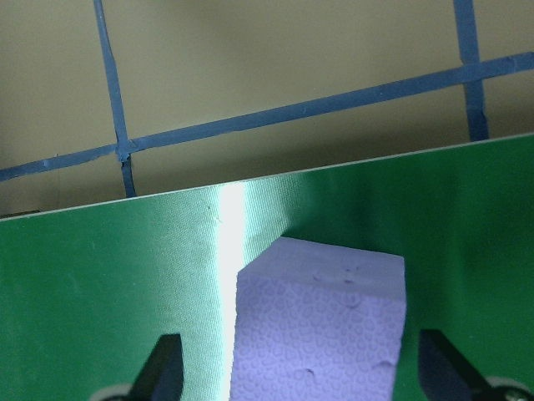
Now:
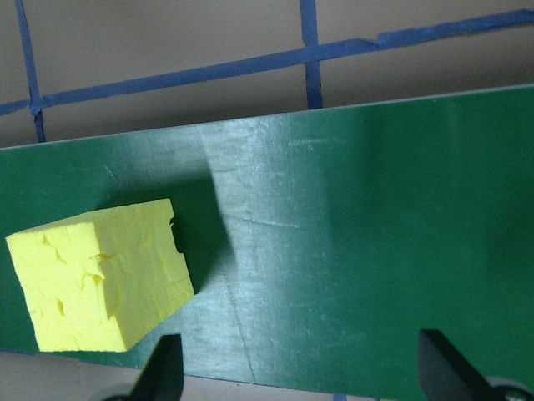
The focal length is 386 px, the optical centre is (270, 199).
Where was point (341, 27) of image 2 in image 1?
[508, 42]
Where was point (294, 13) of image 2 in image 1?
[448, 30]
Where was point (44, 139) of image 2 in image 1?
[133, 187]
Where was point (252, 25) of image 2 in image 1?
[396, 46]
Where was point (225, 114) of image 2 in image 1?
[363, 145]
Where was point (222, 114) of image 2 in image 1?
[359, 145]
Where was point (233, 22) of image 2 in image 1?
[372, 44]
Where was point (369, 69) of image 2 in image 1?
out of view
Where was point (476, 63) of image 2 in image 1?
out of view
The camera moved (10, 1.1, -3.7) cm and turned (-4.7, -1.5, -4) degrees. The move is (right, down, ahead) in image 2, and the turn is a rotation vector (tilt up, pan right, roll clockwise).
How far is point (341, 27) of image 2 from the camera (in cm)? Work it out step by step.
Same point in image 1: (508, 42)
Lens distortion: small
With the camera's turn undone = (508, 42) rotated by (4.7, 1.5, 4) degrees = (543, 19)
Shift in x = 543 − 341 = 202 px
Pixels from centre = 543 − 270 = 273 px
Depth = (focal length × move right − pixels from centre × move ahead) / shift = (386 × 10 − 273 × (-3.7)) / 202 = (3860 − (-1010.1)) / 202 = 4870.1 / 202 = 24.1 cm
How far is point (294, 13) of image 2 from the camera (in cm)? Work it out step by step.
Same point in image 1: (448, 30)
Lens distortion: small
With the camera's turn undone = (448, 30) rotated by (4.7, 1.5, 4) degrees = (481, 2)
Shift in x = 481 − 294 = 187 px
Pixels from centre = 481 − 270 = 211 px
Depth = (focal length × move right − pixels from centre × move ahead) / shift = (386 × 10 − 211 × (-3.7)) / 187 = (3860 − (-780.7)) / 187 = 4640.7 / 187 = 24.8 cm
